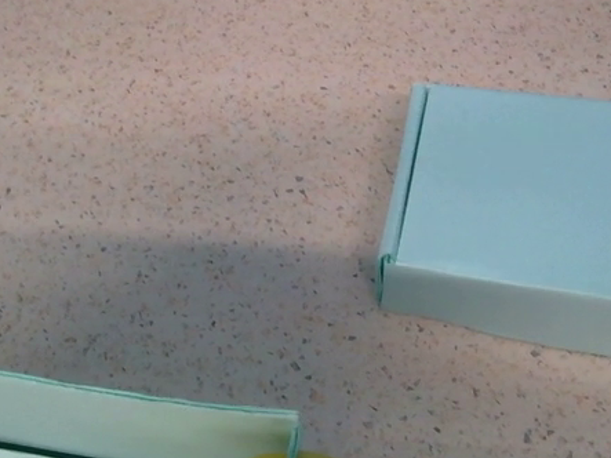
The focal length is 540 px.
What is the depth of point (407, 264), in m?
0.21
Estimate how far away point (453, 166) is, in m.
0.23
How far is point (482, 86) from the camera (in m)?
0.31
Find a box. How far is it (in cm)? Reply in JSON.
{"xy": [552, 221], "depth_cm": 21.2}
